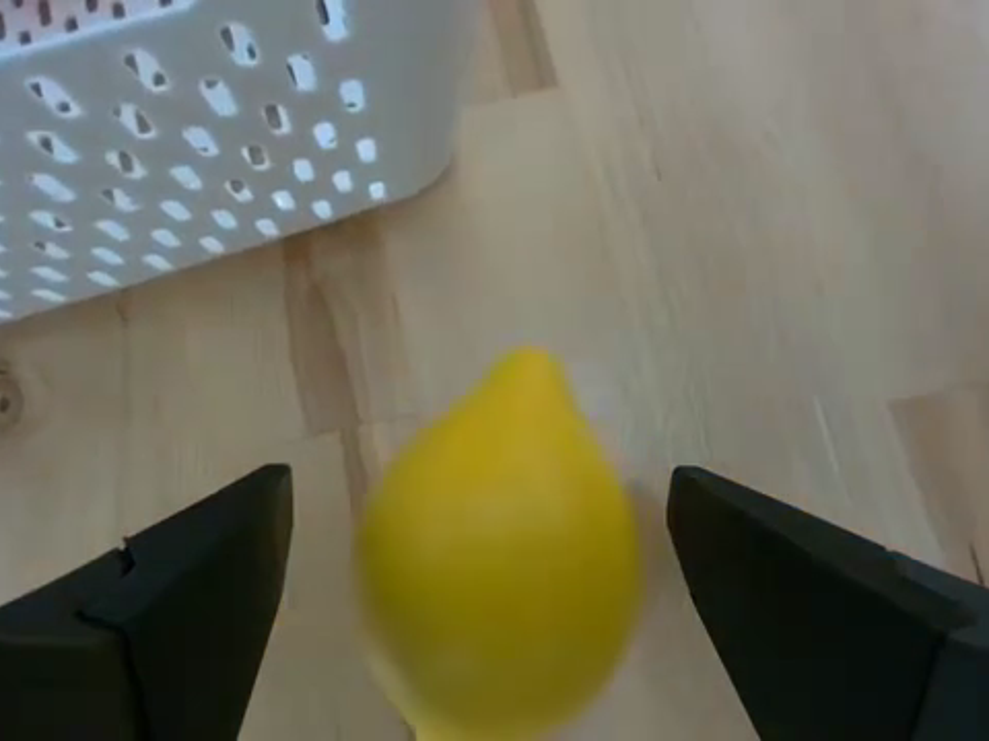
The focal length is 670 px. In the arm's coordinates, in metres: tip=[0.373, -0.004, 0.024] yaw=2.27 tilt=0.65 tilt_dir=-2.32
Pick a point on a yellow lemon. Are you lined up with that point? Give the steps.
Yellow lemon: at (499, 544)
Spot straight below the gripper: (483, 495)
Error right in the image ≈ 0.002 m
Error up in the image ≈ -0.008 m
Image right, in the arm's axes = (cos(yaw), sin(yaw)) = (cos(2.27), sin(2.27)) = (-0.644, 0.765)
Image up, in the arm's axes = (-sin(yaw), cos(yaw)) = (-0.765, -0.644)
Move = error right · image right + error up · image up = 0.002 · (-0.644, 0.765) + (-0.008) · (-0.765, -0.644) = (0.005, 0.007) m
Target = tip + move = (0.373, -0.004) + (0.005, 0.007) = (0.378, 0.003) m
Distance to move = √(0.005² + 0.007²) = 0.009 m
Lined up (within 0.02 m)? 0.009 < 0.02, so yes
